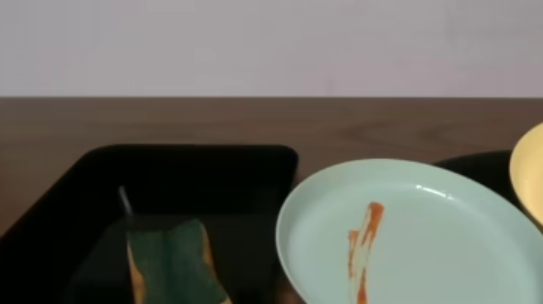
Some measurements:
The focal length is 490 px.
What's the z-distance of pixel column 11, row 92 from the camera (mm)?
approx. 690 mm

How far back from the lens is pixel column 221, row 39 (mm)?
approx. 595 mm

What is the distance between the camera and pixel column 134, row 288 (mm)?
approx. 313 mm

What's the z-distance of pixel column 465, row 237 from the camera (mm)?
approx. 327 mm

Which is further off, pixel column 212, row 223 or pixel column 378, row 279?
pixel column 212, row 223

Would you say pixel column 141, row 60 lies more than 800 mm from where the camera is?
no

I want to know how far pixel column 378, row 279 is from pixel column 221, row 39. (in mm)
approx. 387 mm

